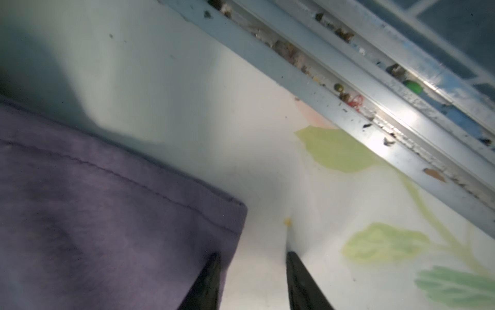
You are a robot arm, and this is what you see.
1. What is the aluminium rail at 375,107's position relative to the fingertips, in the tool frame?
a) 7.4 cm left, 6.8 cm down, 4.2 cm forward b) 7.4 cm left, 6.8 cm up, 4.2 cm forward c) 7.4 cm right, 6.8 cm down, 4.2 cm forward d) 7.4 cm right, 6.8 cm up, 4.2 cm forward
d
